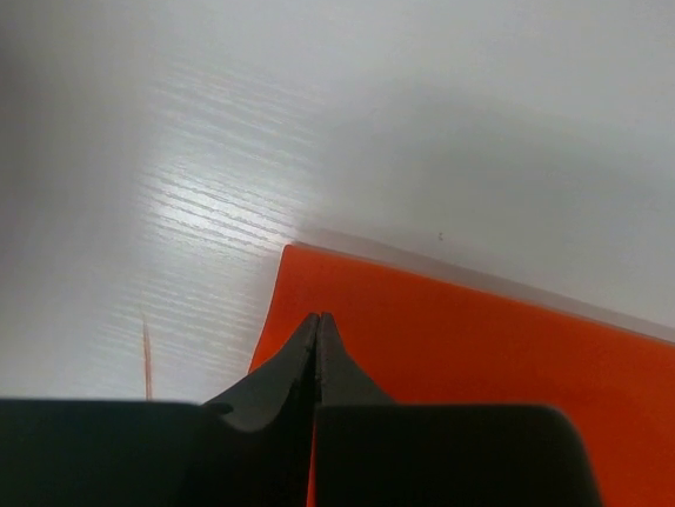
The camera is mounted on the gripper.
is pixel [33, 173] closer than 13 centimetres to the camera no
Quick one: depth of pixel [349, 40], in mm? 175
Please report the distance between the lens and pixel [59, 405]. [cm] 3.4
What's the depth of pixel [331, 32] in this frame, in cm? 17.5
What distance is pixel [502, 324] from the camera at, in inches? 7.1
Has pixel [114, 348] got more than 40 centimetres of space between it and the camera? no
